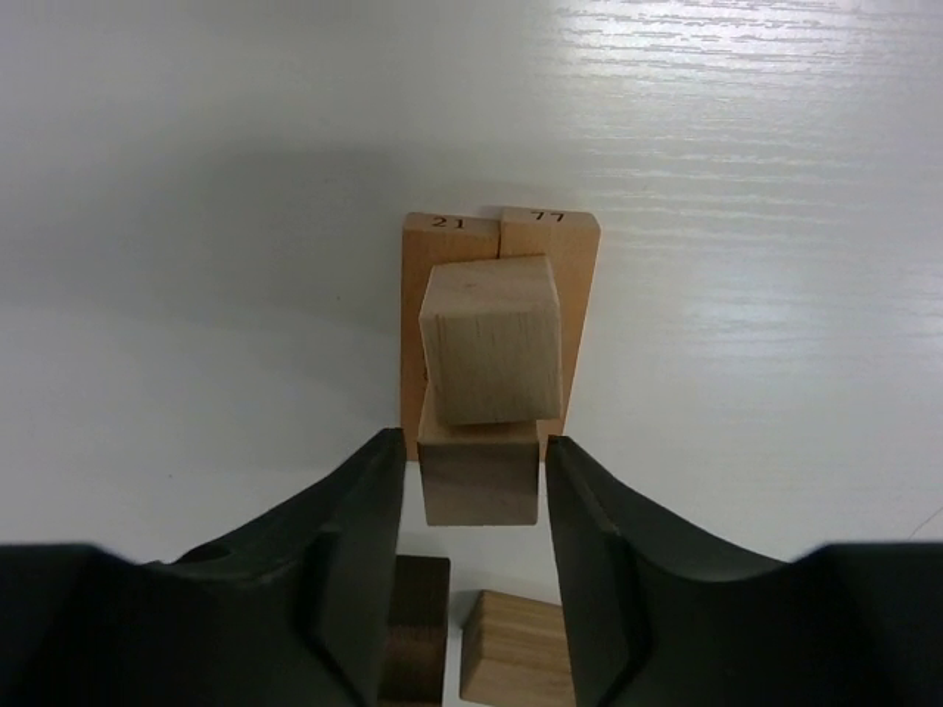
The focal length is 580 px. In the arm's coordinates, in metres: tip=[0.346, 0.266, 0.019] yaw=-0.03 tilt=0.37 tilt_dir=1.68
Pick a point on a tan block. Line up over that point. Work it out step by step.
Tan block: pixel (476, 467)
Where the gripper would land: (471, 444)
Offset right in the picture ≈ 0.001 m
Offset up in the picture ≈ 0.001 m
Picture right, in the arm's axes = (cos(yaw), sin(yaw)) = (cos(-0.03), sin(-0.03)) = (1.000, -0.030)
Picture up, in the arm's axes = (-sin(yaw), cos(yaw)) = (0.030, 1.000)
Move = offset right · picture right + offset up · picture up = 0.001 · (1.000, -0.030) + 0.001 · (0.030, 1.000) = (0.001, 0.001) m
Goal = tip + move = (0.346, 0.266) + (0.001, 0.001) = (0.347, 0.267) m
Distance to move = √(0.001² + 0.001²) = 0.001 m
Lined up before moving (within 0.02 m)? 0.001 < 0.02, so yes
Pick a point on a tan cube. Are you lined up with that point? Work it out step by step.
Tan cube: pixel (489, 317)
Where the gripper would land: (471, 444)
Offset right in the picture ≈ 0.005 m
Offset up in the picture ≈ 0.040 m
Picture right, in the arm's axes = (cos(yaw), sin(yaw)) = (cos(-0.03), sin(-0.03)) = (1.000, -0.030)
Picture up, in the arm's axes = (-sin(yaw), cos(yaw)) = (0.030, 1.000)
Move = offset right · picture right + offset up · picture up = 0.005 · (1.000, -0.030) + 0.040 · (0.030, 1.000) = (0.006, 0.040) m
Goal = tip + move = (0.346, 0.266) + (0.006, 0.040) = (0.352, 0.306) m
Distance to move = √(0.006² + 0.040²) = 0.040 m
Lined up (within 0.02 m)? 0.040 ≥ 0.02, so no
